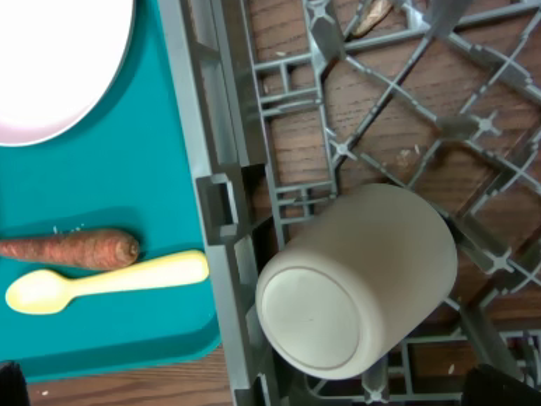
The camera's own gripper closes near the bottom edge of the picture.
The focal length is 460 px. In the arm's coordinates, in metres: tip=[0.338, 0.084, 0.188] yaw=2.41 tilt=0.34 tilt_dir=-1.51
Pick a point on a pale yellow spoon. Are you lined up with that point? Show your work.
Pale yellow spoon: pixel (42, 291)
Spot straight below the gripper: (296, 271)
Error right in the picture ~ -0.194 m
Error up in the picture ~ -0.062 m
Picture right, in the arm's axes = (cos(yaw), sin(yaw)) = (cos(2.41), sin(2.41)) = (-0.744, 0.668)
Picture up, in the arm's axes = (-sin(yaw), cos(yaw)) = (-0.668, -0.744)
Move = error right * picture right + error up * picture up = -0.194 * (-0.744, 0.668) + (-0.062) * (-0.668, -0.744) = (0.186, -0.083) m
New position = tip + move = (0.338, 0.084) + (0.186, -0.083) = (0.524, 0.001) m
Length of the move = sqrt(0.186**2 + (-0.083)**2) = 0.204 m
Lined up (within 0.02 m)? 0.204 >= 0.02, so no
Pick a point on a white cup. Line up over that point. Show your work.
White cup: pixel (356, 279)
Spot straight below the gripper: (296, 271)
Error right in the picture ~ 0.023 m
Error up in the picture ~ 0.000 m
Picture right, in the arm's axes = (cos(yaw), sin(yaw)) = (cos(2.41), sin(2.41)) = (-0.744, 0.668)
Picture up, in the arm's axes = (-sin(yaw), cos(yaw)) = (-0.668, -0.744)
Move = error right * picture right + error up * picture up = 0.023 * (-0.744, 0.668) + 0.000 * (-0.668, -0.744) = (-0.017, 0.015) m
New position = tip + move = (0.338, 0.084) + (-0.017, 0.015) = (0.321, 0.099) m
Length of the move = sqrt((-0.017)**2 + 0.015**2) = 0.023 m
Lined up before moving (within 0.02 m)? 0.023 >= 0.02, so no
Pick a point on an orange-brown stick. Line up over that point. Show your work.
Orange-brown stick: pixel (98, 249)
Spot straight below the gripper: (296, 271)
Error right in the picture ~ -0.139 m
Error up in the picture ~ -0.024 m, ignoring height (the point only appears above the landing spot because of the viewpoint)
Picture right, in the arm's axes = (cos(yaw), sin(yaw)) = (cos(2.41), sin(2.41)) = (-0.744, 0.668)
Picture up, in the arm's axes = (-sin(yaw), cos(yaw)) = (-0.668, -0.744)
Move = error right * picture right + error up * picture up = -0.139 * (-0.744, 0.668) + (-0.024) * (-0.668, -0.744) = (0.119, -0.075) m
New position = tip + move = (0.338, 0.084) + (0.119, -0.075) = (0.457, 0.009) m
Length of the move = sqrt(0.119**2 + (-0.075)**2) = 0.141 m
Lined up before moving (within 0.02 m)? 0.141 >= 0.02, so no
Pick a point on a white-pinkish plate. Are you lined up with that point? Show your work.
White-pinkish plate: pixel (11, 35)
Spot straight below the gripper: (296, 271)
Error right in the picture ~ -0.212 m
Error up in the picture ~ 0.115 m
Picture right, in the arm's axes = (cos(yaw), sin(yaw)) = (cos(2.41), sin(2.41)) = (-0.744, 0.668)
Picture up, in the arm's axes = (-sin(yaw), cos(yaw)) = (-0.668, -0.744)
Move = error right * picture right + error up * picture up = -0.212 * (-0.744, 0.668) + 0.115 * (-0.668, -0.744) = (0.081, -0.227) m
New position = tip + move = (0.338, 0.084) + (0.081, -0.227) = (0.419, -0.143) m
Length of the move = sqrt(0.081**2 + (-0.227)**2) = 0.241 m
Lined up (within 0.02 m)? 0.241 >= 0.02, so no
